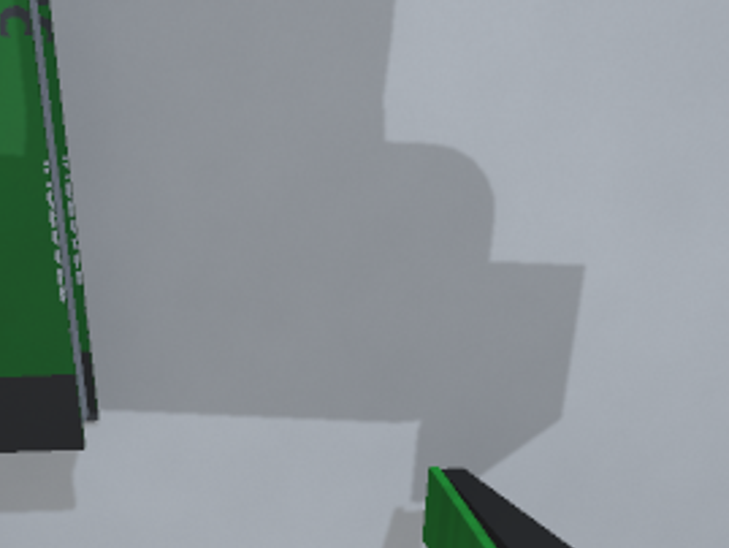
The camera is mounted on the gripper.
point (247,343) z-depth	5.6in
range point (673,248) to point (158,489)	4.5in
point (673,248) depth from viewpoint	6.0in
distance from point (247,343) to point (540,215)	2.4in
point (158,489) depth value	5.8in
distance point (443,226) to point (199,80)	2.1in
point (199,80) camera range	5.1in
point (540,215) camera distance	5.8in
